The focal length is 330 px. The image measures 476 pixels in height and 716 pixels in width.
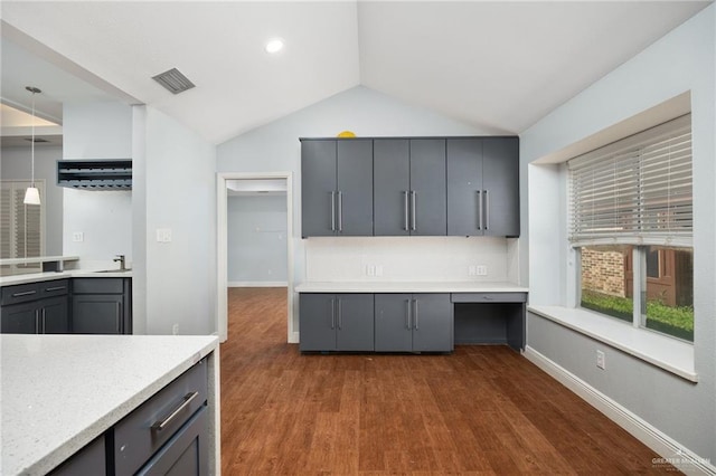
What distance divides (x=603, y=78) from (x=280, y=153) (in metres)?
3.23

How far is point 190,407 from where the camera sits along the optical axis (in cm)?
106

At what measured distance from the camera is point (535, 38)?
2.26m

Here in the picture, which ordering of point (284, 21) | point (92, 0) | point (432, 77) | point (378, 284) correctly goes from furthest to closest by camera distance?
point (378, 284), point (432, 77), point (284, 21), point (92, 0)

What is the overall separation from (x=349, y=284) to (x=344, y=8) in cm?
270

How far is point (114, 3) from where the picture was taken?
1.88 metres

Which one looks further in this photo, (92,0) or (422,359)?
(422,359)

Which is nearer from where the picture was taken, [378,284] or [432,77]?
[432,77]

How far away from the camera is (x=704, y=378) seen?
166cm

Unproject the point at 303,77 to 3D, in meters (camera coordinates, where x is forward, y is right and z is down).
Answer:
(3.39, -0.56, -1.66)

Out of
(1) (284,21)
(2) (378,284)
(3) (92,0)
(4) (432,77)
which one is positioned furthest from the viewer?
(2) (378,284)

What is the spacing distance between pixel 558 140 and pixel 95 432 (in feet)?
11.3

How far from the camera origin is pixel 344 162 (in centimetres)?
370

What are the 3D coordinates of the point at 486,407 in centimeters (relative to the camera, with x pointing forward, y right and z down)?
(248, 97, 128)

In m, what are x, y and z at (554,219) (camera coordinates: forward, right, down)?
(3.44, 2.06, -0.19)

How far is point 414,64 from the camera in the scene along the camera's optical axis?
310cm

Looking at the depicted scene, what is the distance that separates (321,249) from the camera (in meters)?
4.07

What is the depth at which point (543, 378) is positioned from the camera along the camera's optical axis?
9.75 feet

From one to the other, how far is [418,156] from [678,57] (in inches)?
86.1

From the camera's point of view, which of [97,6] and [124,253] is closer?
[97,6]

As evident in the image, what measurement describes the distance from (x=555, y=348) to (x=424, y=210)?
182cm

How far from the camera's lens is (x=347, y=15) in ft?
9.04

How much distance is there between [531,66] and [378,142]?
63.9 inches
